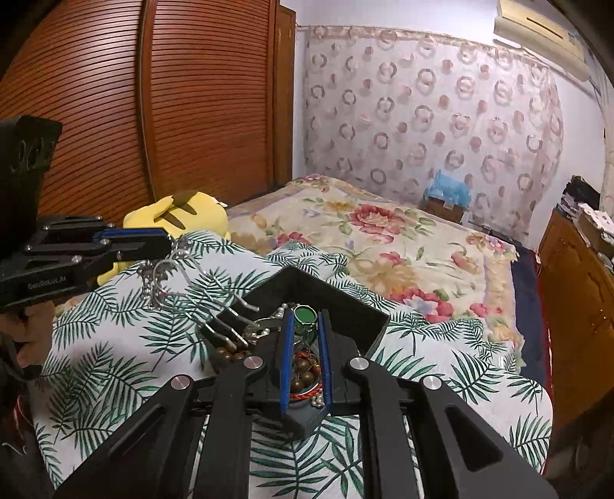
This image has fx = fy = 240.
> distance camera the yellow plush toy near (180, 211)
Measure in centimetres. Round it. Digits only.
65
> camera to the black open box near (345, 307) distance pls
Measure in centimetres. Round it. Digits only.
23
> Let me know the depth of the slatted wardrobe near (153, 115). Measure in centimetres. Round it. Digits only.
61
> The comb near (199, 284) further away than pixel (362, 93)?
no
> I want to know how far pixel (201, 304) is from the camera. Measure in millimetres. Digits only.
289
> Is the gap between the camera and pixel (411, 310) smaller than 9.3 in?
no
